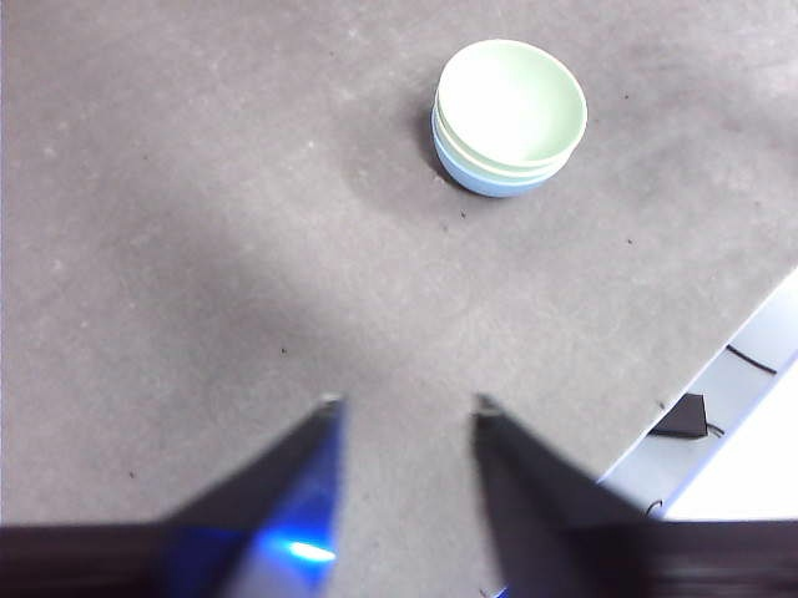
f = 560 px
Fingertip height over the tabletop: 34.2 centimeters
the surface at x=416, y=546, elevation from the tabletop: 0.0 centimeters
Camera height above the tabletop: 47.4 centimeters
